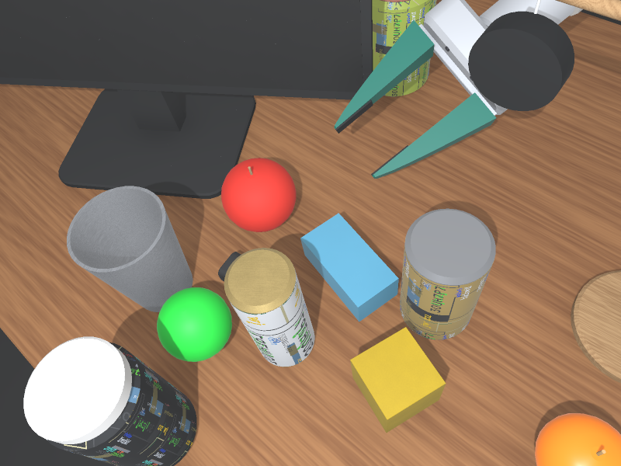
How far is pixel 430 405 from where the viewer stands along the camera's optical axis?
17.02 inches

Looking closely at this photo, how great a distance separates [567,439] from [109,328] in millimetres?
414

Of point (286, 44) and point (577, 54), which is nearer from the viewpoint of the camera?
point (286, 44)

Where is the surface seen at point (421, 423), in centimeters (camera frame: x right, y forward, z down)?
(9.4, 42.6, 16.0)

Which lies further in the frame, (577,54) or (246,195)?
(577,54)

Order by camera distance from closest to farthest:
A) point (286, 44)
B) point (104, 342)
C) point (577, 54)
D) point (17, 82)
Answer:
point (104, 342)
point (286, 44)
point (17, 82)
point (577, 54)

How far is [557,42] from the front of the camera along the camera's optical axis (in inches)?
11.08

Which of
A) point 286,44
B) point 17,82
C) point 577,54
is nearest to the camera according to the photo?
point 286,44

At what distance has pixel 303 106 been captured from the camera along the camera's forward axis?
25.08 inches

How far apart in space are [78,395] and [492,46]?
0.331 metres

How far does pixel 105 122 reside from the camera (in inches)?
25.54

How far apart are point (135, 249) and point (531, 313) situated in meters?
0.385

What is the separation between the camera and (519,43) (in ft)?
0.945

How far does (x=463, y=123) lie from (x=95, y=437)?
372 mm

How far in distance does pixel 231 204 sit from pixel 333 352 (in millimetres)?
173

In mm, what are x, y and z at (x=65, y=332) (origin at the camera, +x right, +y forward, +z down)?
(-246, 509, 100)

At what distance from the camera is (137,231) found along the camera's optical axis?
1.623 feet

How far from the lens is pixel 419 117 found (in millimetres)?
604

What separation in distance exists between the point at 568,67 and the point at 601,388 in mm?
278

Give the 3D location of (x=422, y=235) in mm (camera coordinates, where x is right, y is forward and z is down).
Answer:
(84, 380, 2)

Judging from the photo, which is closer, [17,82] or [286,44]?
[286,44]

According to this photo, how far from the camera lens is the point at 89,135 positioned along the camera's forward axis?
63.9cm

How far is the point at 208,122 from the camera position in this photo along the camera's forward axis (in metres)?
0.627
